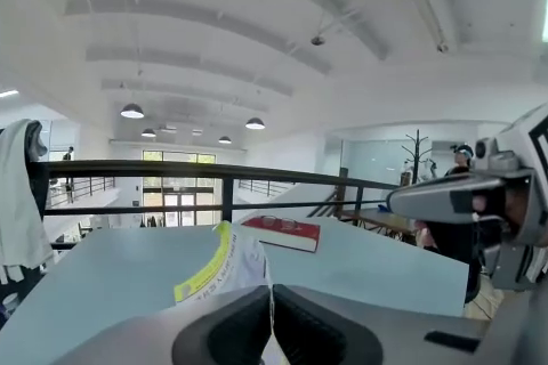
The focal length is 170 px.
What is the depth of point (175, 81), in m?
3.779
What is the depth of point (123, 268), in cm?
32.8
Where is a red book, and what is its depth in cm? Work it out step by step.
Pixel: (301, 237)
Edges: (245, 226), (318, 239)
Span in pixels = sqrt((318 - 245)**2 + (239 - 226)**2) = 74 px
Real span ~ 25.9 cm
Depth = focal length * real span / span in pixels = 170 * 25.9 / 74 = 59.5 cm
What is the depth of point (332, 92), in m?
3.788
